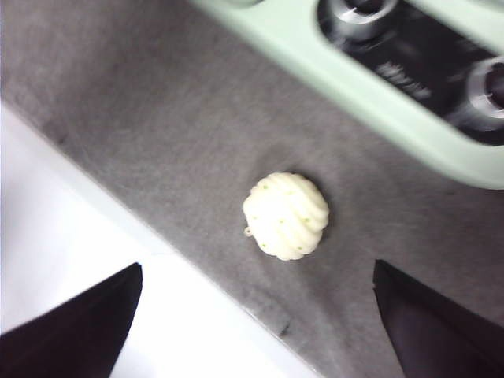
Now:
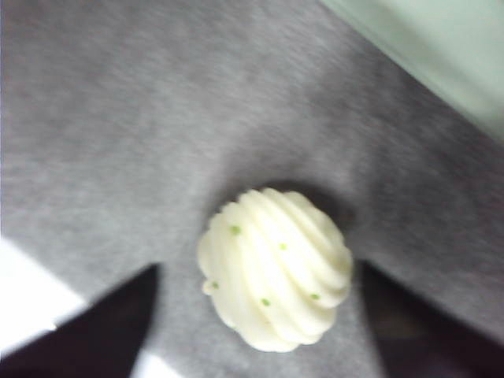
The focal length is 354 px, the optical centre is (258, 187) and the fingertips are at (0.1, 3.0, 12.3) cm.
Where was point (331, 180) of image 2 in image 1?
[317, 171]
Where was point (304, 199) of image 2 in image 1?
[302, 177]
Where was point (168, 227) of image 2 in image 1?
[225, 200]
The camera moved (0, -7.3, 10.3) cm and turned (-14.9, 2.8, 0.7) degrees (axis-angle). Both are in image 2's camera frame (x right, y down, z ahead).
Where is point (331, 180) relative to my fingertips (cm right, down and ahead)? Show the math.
Match in image 1: (317, 171)
Lens distortion: small
Corrected for the turn = (317, 171) rotated by (14.9, -2.8, -0.7) degrees = (301, 75)
Disparity in y = 75 − 180 = -105 px
Pixels from centre = 75 − 187 = -112 px
Depth = (focal length × move down − pixels from centre × move ahead) / disparity = (354 × (-7.3) − (-112) × 10.3) / (-105) = (-2584.2 − (-1153.6)) / (-105) = -1430.6 / (-105) = 13.6 cm
Right of the camera = (x − centre x) × depth / focal length = (331 − 258) × 13.6 / 354 = 2.8 cm
Down from the camera = (y − centre y) × depth / focal length = (180 − 187) × 13.6 / 354 = -0.3 cm
From the fingertips = (right, down, depth) − fingertips = (2.8, -0.3, 13.6) − (0.1, 3.0, 12.3) = (2.7, -3.3, 1.3) cm
Between the fingers? no
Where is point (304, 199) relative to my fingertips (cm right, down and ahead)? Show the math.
Match in image 1: (302, 177)
Lens distortion: small
Corrected for the turn = (302, 177) rotated by (14.9, -2.8, -0.7) degrees = (285, 82)
Disparity in y = 82 − 199 = -117 px
Pixels from centre = 82 − 187 = -105 px
Depth = (focal length × move down − pixels from centre × move ahead) / disparity = (354 × (-7.3) − (-105) × 10.3) / (-117) = (-2584.2 − (-1081.5)) / (-117) = -1502.7 / (-117) = 12.8 cm
Right of the camera = (x − centre x) × depth / focal length = (304 − 258) × 12.8 / 354 = 1.7 cm
Down from the camera = (y − centre y) × depth / focal length = (199 − 187) × 12.8 / 354 = 0.4 cm
From the fingertips = (right, down, depth) − fingertips = (1.7, 0.4, 12.8) − (0.1, 3.0, 12.3) = (1.6, -2.6, 0.5) cm
Between the fingers? no
